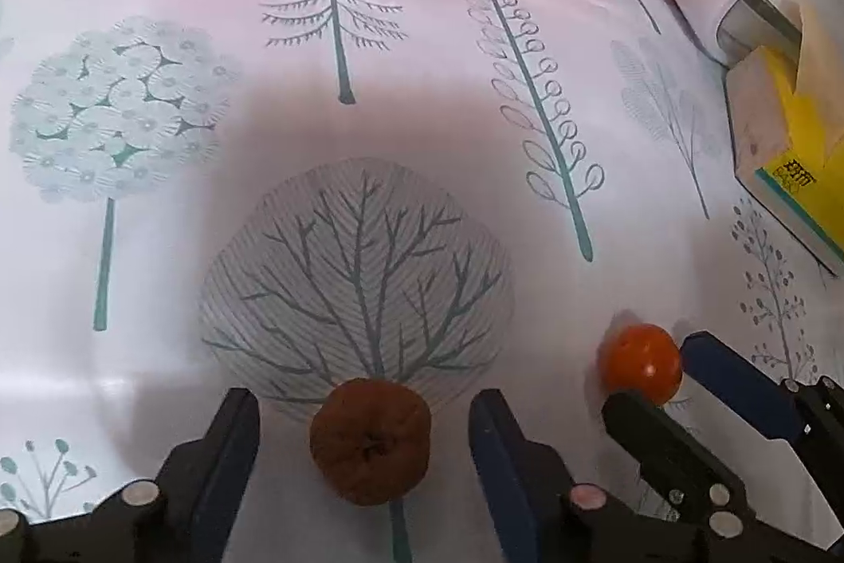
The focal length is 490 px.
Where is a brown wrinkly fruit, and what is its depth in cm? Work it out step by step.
Pixel: (370, 429)
Opposite edges: (309, 439), (429, 445)
Apparent size = sqrt((429 - 309)^2 + (445 - 439)^2) = 120 px
Physical size ≈ 2.9 cm
Distance from the camera = focal length * physical size / apparent size = 490 * 2.9 / 120 = 11.8 cm
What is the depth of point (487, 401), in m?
0.111
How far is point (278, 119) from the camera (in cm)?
16.3
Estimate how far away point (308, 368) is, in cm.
13.8
